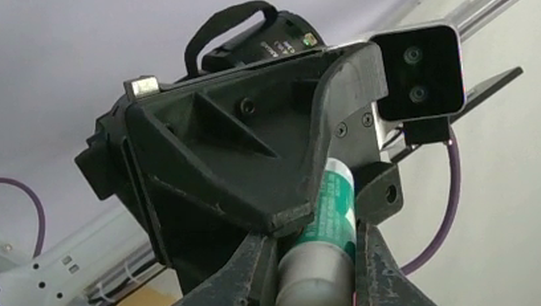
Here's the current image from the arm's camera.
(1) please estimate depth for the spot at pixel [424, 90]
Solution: The spot at pixel [424, 90] sits 26.5 cm from the camera.
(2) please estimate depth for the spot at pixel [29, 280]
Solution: The spot at pixel [29, 280] sits 54.8 cm from the camera.
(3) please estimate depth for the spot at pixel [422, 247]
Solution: The spot at pixel [422, 247] sits 145.0 cm from the camera.
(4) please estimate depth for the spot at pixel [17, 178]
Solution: The spot at pixel [17, 178] sits 83.3 cm from the camera.
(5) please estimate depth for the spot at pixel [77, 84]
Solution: The spot at pixel [77, 84] sits 78.1 cm from the camera.
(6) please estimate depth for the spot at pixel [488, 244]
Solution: The spot at pixel [488, 244] sits 153.2 cm from the camera.
